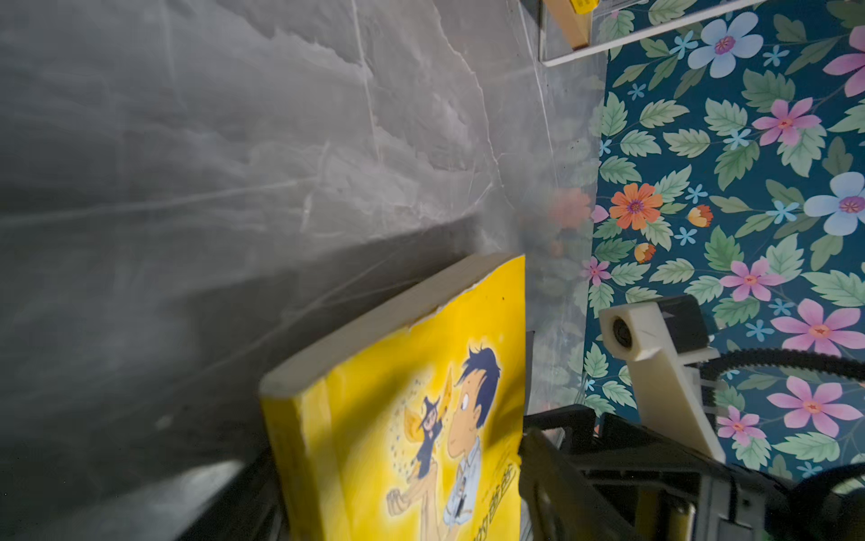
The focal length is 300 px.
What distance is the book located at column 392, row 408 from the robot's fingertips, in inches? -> 0.5 inches from the fingertips.
